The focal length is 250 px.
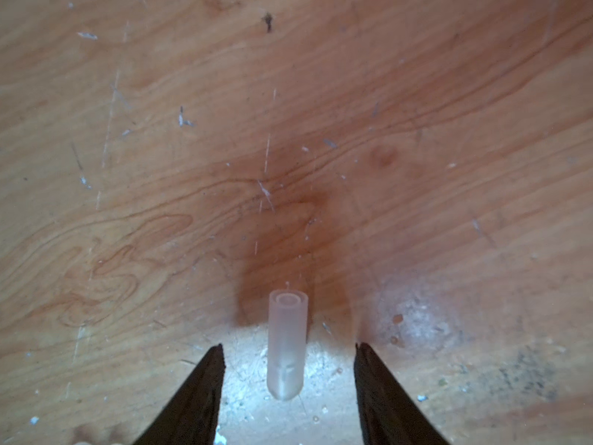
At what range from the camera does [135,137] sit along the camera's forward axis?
10.0 centimetres

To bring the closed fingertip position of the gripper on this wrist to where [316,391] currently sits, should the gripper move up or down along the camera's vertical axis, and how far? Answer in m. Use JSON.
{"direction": "down", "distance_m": 0.021}

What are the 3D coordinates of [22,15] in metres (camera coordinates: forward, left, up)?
(0.097, 0.112, 0.079)

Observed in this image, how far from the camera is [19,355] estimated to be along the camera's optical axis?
122mm

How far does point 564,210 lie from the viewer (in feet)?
0.302

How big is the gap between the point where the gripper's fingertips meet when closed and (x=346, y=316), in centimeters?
2.8

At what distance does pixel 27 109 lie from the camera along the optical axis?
4.03 inches

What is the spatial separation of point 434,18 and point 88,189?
0.149 metres

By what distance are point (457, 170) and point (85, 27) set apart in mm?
153

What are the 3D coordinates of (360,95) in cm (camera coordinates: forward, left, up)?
(9.1, -2.4, 4.4)

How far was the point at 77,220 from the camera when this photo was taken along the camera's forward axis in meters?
0.108

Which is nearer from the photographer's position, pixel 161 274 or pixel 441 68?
pixel 441 68

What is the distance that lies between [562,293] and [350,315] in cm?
7.9

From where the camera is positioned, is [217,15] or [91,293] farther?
[91,293]

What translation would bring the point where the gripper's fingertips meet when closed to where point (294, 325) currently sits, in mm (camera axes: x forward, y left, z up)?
(7, -2, 9)

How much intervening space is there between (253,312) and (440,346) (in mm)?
77

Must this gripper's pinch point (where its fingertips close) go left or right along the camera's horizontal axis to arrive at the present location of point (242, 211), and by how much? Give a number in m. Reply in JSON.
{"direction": "left", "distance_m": 0.019}

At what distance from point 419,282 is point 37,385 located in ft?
0.614

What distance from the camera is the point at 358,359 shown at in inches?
3.63

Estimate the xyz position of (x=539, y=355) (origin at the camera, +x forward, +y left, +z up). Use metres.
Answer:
(0.101, -0.094, -0.048)

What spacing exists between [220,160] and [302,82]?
0.138ft

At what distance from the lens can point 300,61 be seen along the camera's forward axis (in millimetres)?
91

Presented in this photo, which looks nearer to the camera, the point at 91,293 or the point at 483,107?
the point at 483,107

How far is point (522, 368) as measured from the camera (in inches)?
4.01

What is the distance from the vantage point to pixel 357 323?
104mm
